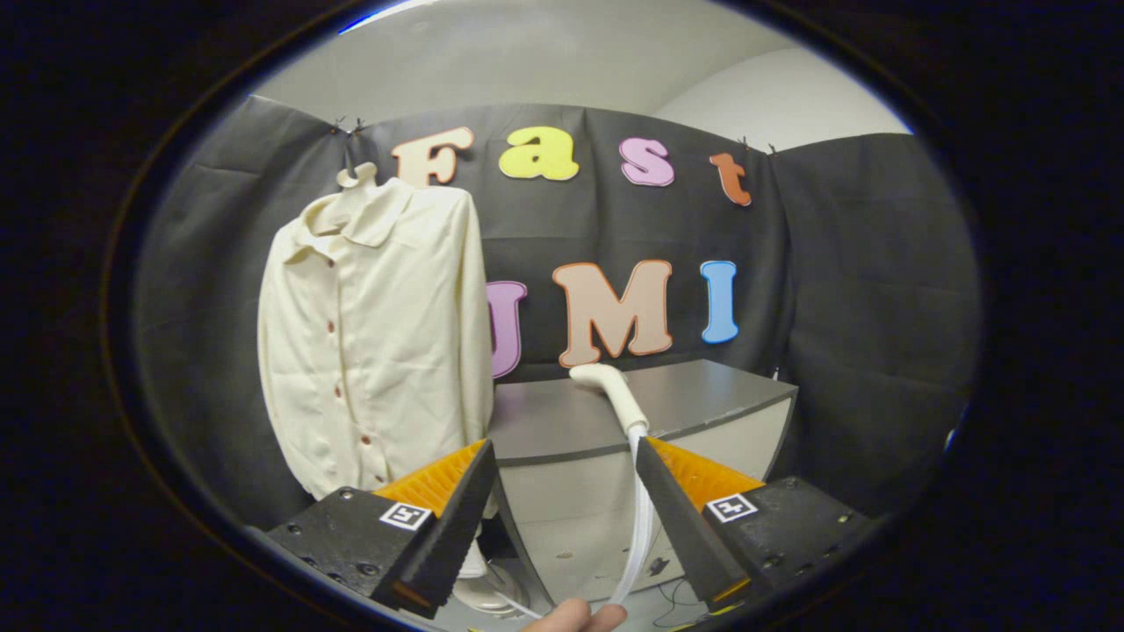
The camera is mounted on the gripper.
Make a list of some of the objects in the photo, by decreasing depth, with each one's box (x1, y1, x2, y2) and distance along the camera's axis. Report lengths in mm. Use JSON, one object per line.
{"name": "colorful decorative letter", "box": [700, 261, 739, 344], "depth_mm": 849}
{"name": "colorful decorative letter", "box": [710, 153, 752, 206], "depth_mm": 828}
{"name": "colorful decorative letter", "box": [619, 138, 674, 187], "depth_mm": 773}
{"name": "colorful decorative letter", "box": [552, 260, 673, 367], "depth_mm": 769}
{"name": "colorful decorative letter", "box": [486, 281, 527, 378], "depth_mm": 725}
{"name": "colorful decorative letter", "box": [499, 126, 580, 181], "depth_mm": 713}
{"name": "colorful decorative letter", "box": [391, 126, 474, 187], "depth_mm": 637}
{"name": "cream button-up shirt", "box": [258, 177, 493, 500], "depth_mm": 300}

